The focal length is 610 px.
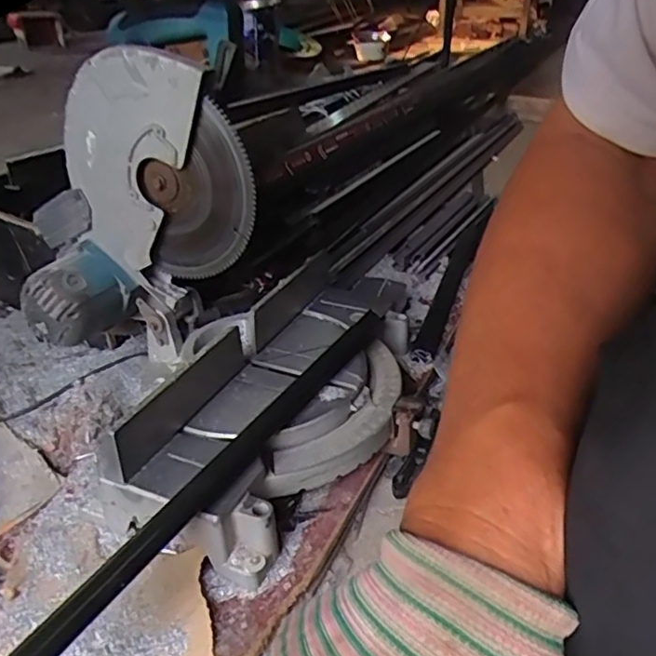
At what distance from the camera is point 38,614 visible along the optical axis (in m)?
0.557

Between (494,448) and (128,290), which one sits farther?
(128,290)

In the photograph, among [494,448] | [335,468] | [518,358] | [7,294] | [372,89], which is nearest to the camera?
[494,448]

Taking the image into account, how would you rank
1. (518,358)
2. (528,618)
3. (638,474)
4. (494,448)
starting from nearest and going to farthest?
(638,474) < (528,618) < (494,448) < (518,358)

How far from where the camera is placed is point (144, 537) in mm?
510

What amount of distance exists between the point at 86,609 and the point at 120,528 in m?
0.176

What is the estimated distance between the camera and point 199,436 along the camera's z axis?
2.160 feet

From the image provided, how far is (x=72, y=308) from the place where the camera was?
0.716m

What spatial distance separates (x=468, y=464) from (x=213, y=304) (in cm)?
92.8

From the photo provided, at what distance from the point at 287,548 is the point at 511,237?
0.447 m

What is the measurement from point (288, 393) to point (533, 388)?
1.595 ft

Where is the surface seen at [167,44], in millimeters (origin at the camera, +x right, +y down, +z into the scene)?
(-168, -296, 636)

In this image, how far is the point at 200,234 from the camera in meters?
0.703

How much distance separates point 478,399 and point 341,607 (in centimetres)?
9.0

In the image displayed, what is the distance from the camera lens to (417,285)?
3.763 feet

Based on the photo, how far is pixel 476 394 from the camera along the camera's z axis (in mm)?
236

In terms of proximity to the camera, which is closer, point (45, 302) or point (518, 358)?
point (518, 358)

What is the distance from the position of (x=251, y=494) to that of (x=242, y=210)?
12.19 inches

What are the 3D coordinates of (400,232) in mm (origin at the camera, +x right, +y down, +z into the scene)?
(160, -211, 1335)

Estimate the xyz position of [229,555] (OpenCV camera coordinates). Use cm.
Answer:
(-9.4, 21.6, 57.6)

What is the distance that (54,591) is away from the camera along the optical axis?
0.577m

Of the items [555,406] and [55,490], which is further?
[55,490]

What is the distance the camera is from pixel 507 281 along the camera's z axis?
26.7 cm
